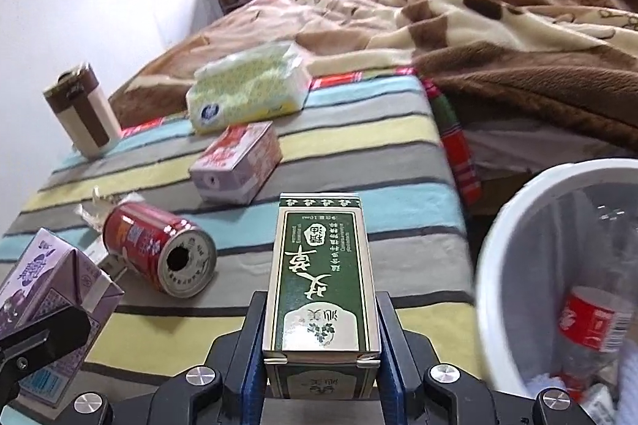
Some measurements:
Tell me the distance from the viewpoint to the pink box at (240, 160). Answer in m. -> 0.290
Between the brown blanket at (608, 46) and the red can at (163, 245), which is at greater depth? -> brown blanket
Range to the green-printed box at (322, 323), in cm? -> 9.7
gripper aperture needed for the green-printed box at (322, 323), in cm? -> 3.0
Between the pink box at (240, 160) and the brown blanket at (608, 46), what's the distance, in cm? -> 63.6
